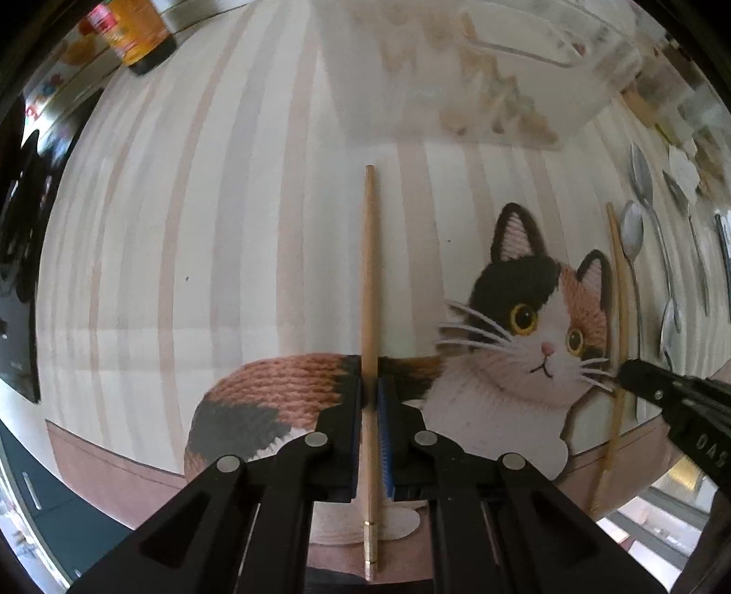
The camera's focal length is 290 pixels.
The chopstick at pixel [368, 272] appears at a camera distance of 12.4 cm.
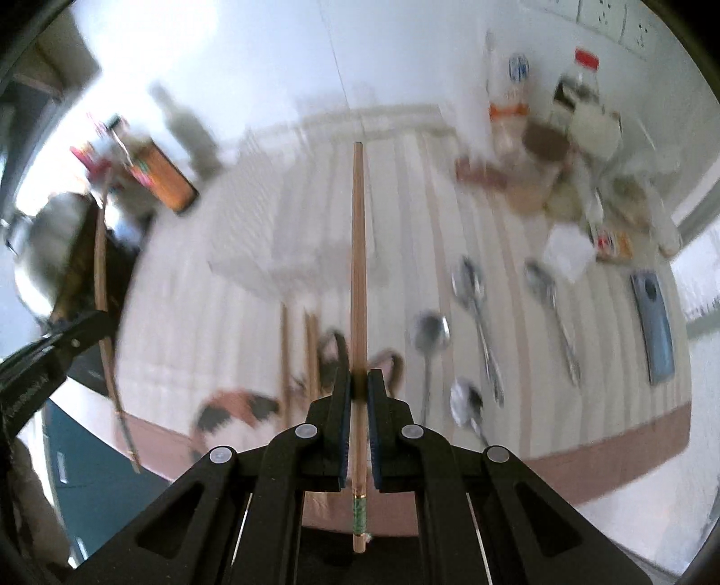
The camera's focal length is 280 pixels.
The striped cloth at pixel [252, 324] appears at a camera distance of 30.3 cm.
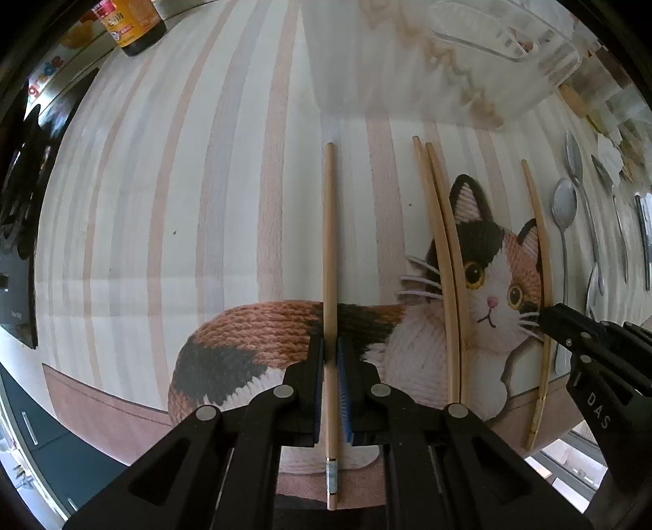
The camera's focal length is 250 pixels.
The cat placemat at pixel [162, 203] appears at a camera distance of 12.1 cm.
